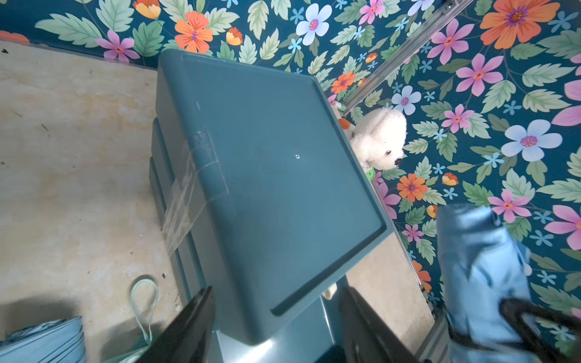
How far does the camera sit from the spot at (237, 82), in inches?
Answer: around 7.3 in
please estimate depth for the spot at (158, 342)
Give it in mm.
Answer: around 64 mm
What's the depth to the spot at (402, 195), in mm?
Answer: around 720 mm
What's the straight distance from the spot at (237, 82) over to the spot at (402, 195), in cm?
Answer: around 72.3 cm
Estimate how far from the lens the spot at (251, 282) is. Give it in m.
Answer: around 0.123 m
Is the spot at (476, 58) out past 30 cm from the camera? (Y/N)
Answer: Y
